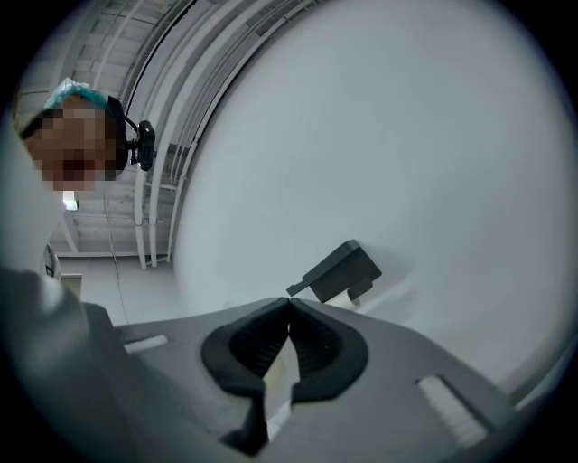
Q1. How far into the scene is the spot at pixel <228, 160>, counting from the camera?
1: 71.8cm 2: 154.2cm
A1. 1: 71.8cm

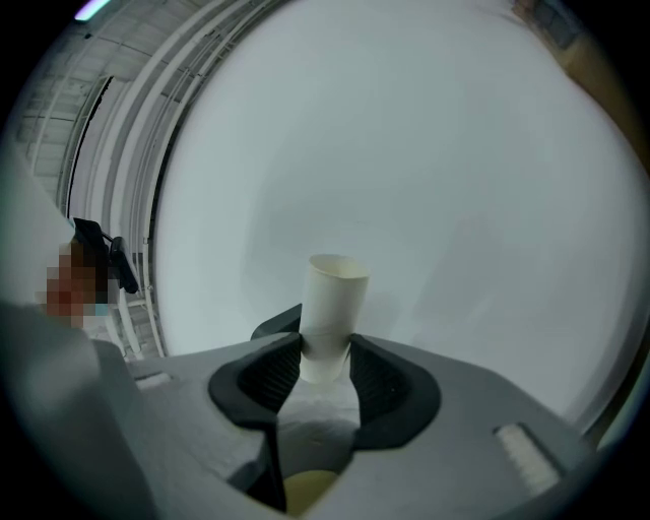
Q2. How far into the scene is the spot at pixel <231, 193>, counting from the camera?
1: 33.9cm 2: 4.2cm 3: 8.4cm 4: 16.9cm
A2. 1: 33.9cm

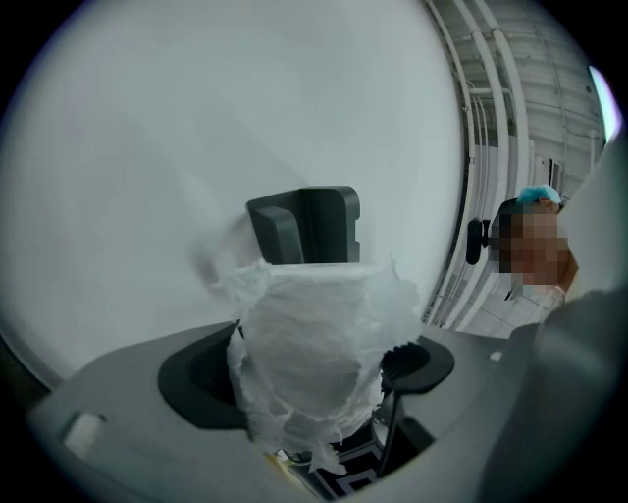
Q3. How far into the scene is the spot at pixel <328, 129>, counting from the camera?
1: 31.9cm 2: 21.1cm
A3. 2: 21.1cm

